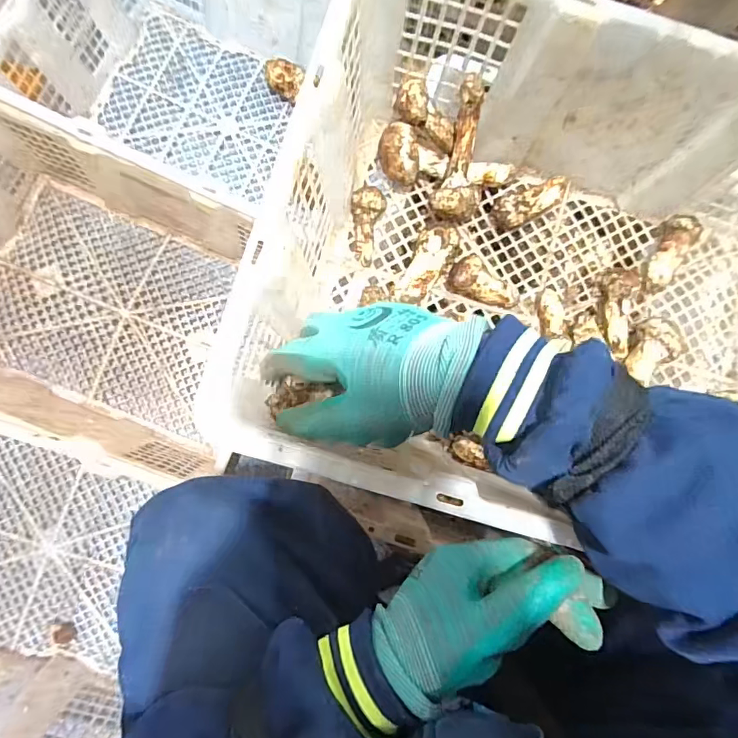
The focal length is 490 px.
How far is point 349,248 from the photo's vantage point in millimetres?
461

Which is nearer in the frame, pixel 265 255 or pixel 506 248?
pixel 265 255

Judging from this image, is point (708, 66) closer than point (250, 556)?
No

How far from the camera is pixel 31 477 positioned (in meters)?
0.70

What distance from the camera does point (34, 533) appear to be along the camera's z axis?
27.30 inches

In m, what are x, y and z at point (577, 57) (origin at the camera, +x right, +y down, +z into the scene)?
(0.149, -0.224, 0.350)

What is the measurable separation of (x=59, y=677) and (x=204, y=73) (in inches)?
35.12

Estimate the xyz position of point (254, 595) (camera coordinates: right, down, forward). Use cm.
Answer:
(-7.1, 14.1, 30.3)

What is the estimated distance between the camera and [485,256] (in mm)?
479

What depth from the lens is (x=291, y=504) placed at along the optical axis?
337 millimetres

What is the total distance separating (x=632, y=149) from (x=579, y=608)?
37.7 cm

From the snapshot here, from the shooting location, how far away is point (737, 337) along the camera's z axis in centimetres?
48.4

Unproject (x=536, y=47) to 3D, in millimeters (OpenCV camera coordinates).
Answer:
(121, -233, 353)

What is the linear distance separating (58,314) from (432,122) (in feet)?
2.00

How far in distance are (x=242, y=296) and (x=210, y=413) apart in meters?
0.07

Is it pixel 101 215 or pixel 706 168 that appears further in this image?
pixel 101 215

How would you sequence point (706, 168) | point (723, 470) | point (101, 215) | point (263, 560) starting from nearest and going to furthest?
point (723, 470) → point (263, 560) → point (706, 168) → point (101, 215)

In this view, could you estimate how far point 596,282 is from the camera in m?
0.48

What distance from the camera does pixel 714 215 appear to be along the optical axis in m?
0.48

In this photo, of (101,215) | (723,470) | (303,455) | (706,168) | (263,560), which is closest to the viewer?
(723,470)

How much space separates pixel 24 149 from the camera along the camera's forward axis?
0.67m

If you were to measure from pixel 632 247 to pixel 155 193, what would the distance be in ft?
1.91

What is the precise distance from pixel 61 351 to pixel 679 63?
798mm
